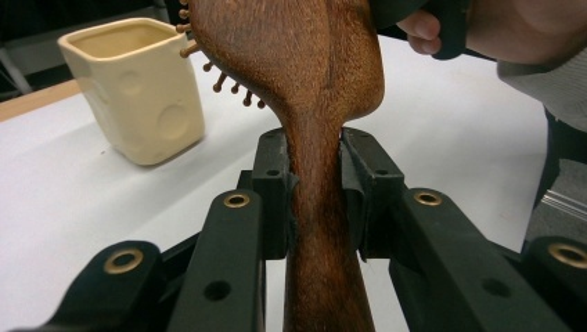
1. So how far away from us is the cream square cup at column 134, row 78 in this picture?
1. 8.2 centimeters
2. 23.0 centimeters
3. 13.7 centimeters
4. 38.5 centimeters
2
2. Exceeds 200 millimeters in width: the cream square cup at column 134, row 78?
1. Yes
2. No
2
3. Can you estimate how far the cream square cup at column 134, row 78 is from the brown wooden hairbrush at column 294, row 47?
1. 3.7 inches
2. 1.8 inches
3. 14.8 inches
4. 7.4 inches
4
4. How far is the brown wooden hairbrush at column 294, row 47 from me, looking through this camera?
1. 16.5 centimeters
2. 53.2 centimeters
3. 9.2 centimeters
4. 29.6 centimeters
3
